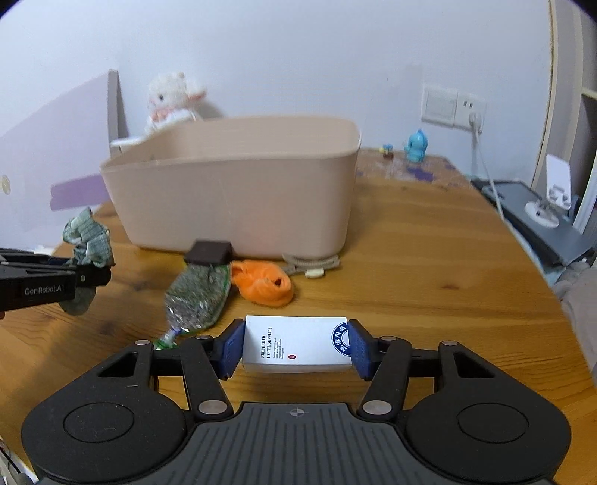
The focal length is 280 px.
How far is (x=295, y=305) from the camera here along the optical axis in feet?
0.819

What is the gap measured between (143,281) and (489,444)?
1.064 feet

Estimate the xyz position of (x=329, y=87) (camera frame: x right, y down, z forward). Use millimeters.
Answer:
(69, -396, 543)

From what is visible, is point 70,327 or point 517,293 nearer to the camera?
point 70,327

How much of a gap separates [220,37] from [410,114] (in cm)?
48.6

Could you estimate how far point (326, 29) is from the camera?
1.477ft

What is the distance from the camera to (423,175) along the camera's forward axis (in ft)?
1.614

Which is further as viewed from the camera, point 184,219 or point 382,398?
point 184,219

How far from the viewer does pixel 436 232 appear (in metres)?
0.337

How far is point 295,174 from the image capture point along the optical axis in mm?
218

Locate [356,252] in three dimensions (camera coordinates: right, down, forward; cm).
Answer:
(6.4, -1.1, 30.8)

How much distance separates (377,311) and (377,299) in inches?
0.58

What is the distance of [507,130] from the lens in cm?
52.0

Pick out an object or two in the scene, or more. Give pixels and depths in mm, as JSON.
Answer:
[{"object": "green packet", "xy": [198, 298], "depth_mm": 227}, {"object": "dark box", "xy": [207, 252], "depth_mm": 264}, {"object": "orange pouch", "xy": [263, 285], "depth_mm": 233}, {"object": "beige clip", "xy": [311, 263], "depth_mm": 278}]

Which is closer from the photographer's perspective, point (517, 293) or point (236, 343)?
point (236, 343)

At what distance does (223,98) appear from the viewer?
57.5 centimetres

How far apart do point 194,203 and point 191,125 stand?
228 mm

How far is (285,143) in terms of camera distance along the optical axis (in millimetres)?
394
